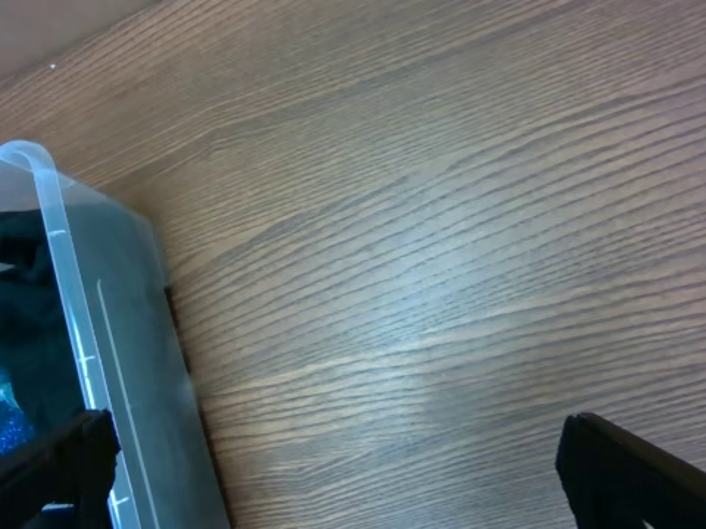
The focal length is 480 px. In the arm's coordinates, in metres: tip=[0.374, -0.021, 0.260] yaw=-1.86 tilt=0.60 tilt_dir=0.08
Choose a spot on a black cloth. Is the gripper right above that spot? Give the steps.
Black cloth: pixel (6, 234)
Spot straight below the gripper: (424, 353)
Offset right in the image ≈ -0.284 m
Offset up in the image ≈ 0.081 m
Image right, in the arm's axes = (cos(yaw), sin(yaw)) = (cos(-1.86), sin(-1.86)) = (-0.285, -0.958)
Image up, in the arm's axes = (-sin(yaw), cos(yaw)) = (0.958, -0.285)
Move = offset right × image right + offset up × image up = -0.284 × (-0.285, -0.958) + 0.081 × (0.958, -0.285) = (0.159, 0.249) m
New position = tip + move = (0.374, -0.021) + (0.159, 0.249) = (0.533, 0.228) m
Distance to move = √(0.159² + 0.249²) = 0.295 m
Lined up (within 0.02 m)? 0.295 ≥ 0.02, so no
